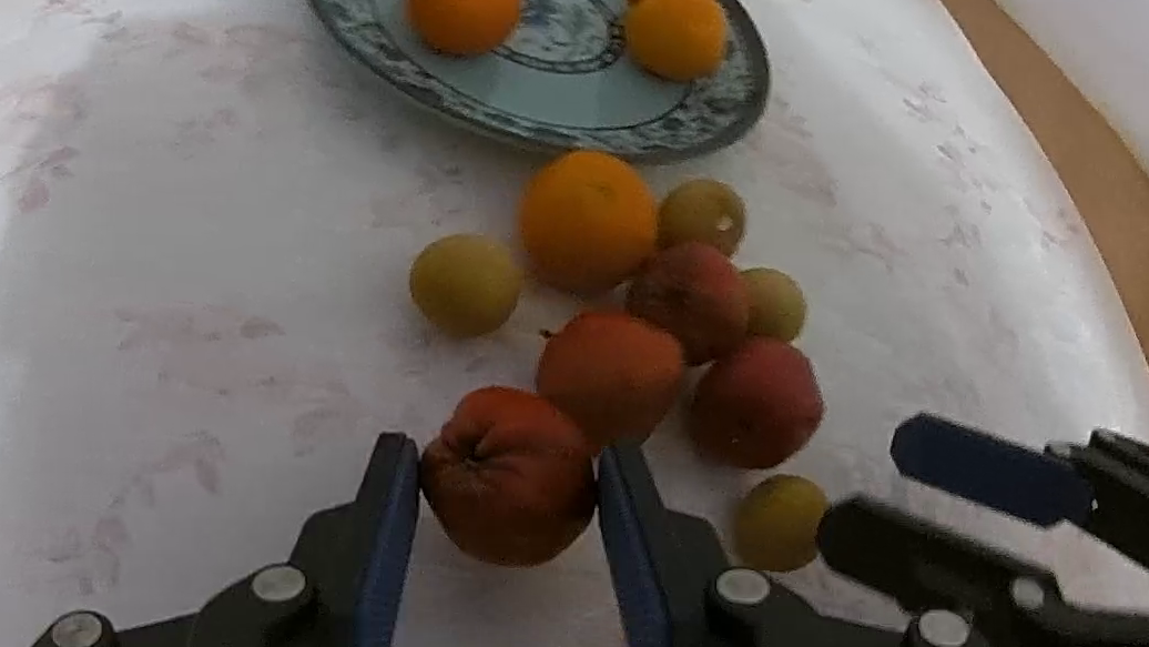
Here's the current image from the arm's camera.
Query: Which way should I slide the picture under the crop box to centre the blue patterned plate @ (354, 12), right or left?
Result: right
Query: Would nudging the camera rightward bring the blue patterned plate @ (354, 12) closer to the middle of the view?
Result: no
